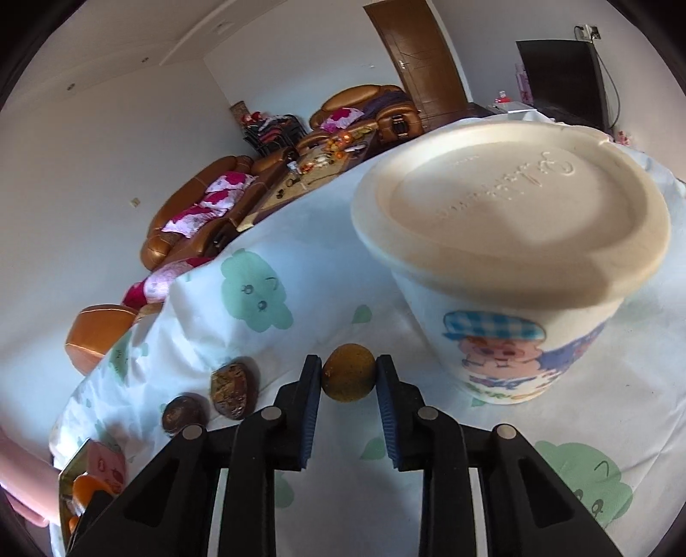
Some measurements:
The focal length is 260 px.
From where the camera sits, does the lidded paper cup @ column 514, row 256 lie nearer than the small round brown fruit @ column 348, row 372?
yes
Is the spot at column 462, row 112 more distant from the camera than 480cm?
no
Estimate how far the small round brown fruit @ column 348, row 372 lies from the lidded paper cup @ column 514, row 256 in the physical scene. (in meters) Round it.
Roughly 0.09m in a straight line.
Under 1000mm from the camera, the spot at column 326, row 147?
no
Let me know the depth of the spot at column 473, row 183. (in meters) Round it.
About 0.08m from the camera.
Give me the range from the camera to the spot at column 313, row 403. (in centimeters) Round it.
Its depth is about 10cm.
